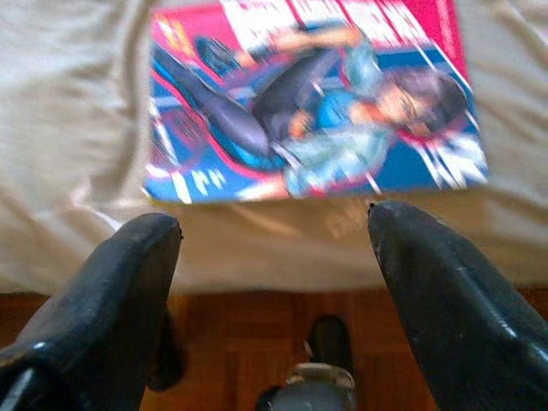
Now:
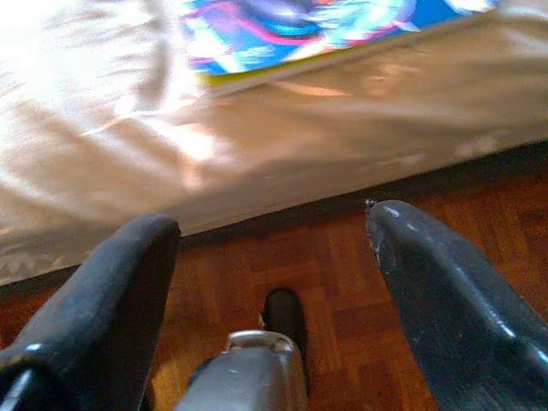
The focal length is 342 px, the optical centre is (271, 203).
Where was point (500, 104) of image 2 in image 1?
hidden
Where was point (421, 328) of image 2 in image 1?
on the gripper
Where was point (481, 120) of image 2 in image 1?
hidden
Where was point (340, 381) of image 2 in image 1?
out of view
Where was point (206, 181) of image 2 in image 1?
hidden
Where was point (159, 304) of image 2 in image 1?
on the gripper
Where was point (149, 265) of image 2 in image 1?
on the gripper
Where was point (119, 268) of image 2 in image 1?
on the gripper
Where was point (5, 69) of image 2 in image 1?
out of view
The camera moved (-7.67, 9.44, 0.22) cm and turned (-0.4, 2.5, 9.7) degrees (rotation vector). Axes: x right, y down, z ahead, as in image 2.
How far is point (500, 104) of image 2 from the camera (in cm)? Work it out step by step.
Match in image 1: hidden, so can't triangulate
Estimated depth ≈ 25.6 cm
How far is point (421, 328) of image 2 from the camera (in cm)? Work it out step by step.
Match in image 1: it moves with the camera, so can't triangulate
Estimated depth ≈ 7.5 cm
